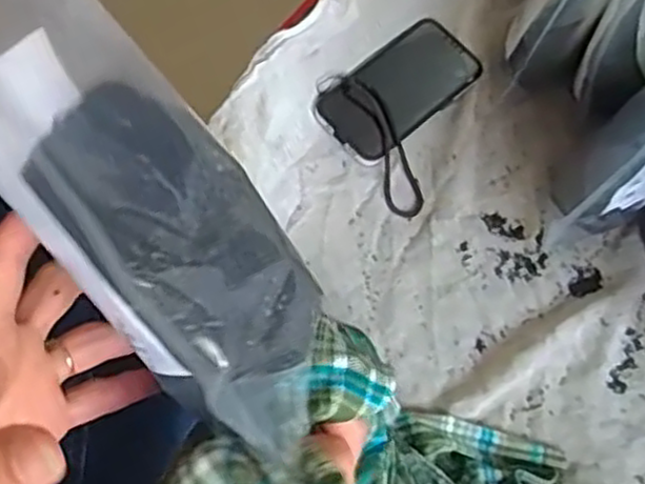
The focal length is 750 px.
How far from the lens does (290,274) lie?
286mm

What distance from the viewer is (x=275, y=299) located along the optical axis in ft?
0.908

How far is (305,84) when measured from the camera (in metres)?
0.641

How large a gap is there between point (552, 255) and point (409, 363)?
6.01 inches

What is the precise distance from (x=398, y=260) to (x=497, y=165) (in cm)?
12.6

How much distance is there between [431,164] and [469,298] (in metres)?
0.121

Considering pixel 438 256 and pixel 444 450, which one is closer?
pixel 444 450

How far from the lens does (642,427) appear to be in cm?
57.9

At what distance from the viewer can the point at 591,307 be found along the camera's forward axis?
60.8 centimetres

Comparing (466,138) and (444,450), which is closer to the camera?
(444,450)

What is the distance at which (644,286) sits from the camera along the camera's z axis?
0.619 meters

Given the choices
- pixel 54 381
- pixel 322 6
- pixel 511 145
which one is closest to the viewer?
pixel 54 381

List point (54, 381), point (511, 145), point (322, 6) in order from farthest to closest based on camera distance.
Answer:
1. point (511, 145)
2. point (322, 6)
3. point (54, 381)

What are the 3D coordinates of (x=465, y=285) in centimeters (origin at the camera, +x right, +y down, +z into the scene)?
(11.3, 3.5, 62.0)

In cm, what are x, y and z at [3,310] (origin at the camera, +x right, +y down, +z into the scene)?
(-12.0, 2.6, 26.8)

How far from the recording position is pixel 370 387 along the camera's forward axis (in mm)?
299

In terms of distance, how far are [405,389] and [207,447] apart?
0.334 m

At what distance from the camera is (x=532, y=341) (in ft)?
1.951

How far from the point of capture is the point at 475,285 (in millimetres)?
621

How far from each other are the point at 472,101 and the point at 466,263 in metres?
0.154

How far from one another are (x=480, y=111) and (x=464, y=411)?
0.267 metres

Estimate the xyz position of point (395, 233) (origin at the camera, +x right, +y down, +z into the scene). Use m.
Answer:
(0.058, -0.007, 0.629)

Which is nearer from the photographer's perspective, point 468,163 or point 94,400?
point 94,400
